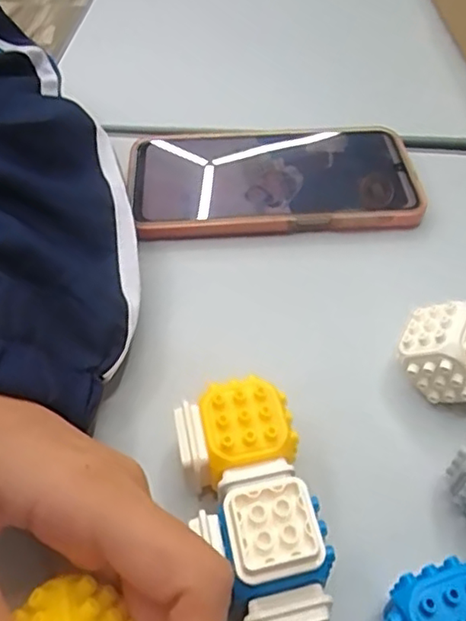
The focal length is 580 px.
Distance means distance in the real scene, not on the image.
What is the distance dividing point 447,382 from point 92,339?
0.482 ft

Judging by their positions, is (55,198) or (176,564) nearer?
(176,564)

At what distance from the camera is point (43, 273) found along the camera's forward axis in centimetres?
24.7

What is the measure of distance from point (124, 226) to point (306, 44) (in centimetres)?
75.9

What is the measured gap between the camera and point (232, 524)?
0.188m

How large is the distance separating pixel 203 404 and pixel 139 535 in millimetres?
68

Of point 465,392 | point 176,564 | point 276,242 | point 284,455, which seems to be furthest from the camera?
point 276,242

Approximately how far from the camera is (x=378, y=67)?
717mm

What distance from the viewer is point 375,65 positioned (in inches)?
28.57

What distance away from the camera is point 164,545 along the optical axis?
0.161 metres

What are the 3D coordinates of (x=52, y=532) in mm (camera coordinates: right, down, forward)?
(-48, 59, 165)

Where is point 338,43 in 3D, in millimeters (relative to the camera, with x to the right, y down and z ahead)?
(153, -387, 800)

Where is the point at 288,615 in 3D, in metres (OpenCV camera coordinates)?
(0.017, 0.090, 0.183)

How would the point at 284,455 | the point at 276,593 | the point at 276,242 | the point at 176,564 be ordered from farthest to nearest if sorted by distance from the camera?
the point at 276,242
the point at 284,455
the point at 276,593
the point at 176,564

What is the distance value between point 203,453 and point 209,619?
63 mm

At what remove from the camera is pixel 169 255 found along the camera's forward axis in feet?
1.036

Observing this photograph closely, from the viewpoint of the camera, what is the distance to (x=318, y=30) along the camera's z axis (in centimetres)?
85.2

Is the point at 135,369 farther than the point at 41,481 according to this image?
Yes

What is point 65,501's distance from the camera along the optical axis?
164 mm

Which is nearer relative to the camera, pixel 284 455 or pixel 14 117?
pixel 284 455

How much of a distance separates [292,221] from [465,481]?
0.516 feet

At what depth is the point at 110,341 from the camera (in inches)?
9.81

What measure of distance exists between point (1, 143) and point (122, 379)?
0.122 metres
